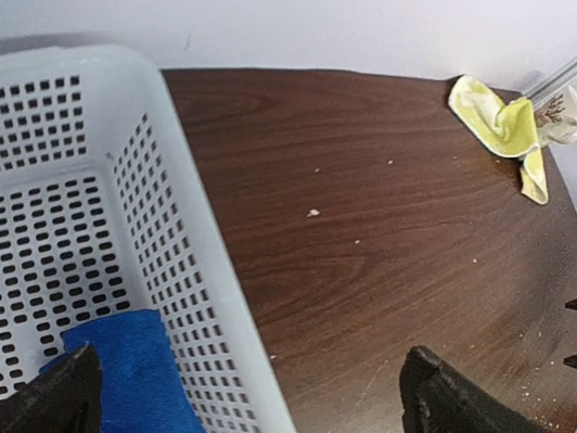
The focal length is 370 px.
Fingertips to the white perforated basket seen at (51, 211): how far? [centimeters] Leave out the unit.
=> 23
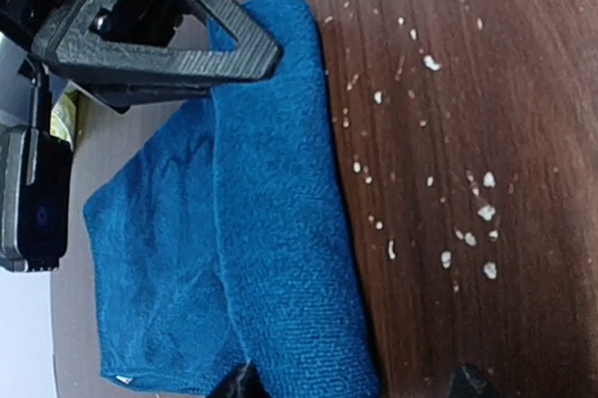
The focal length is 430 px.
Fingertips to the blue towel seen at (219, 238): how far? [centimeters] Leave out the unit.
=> 6
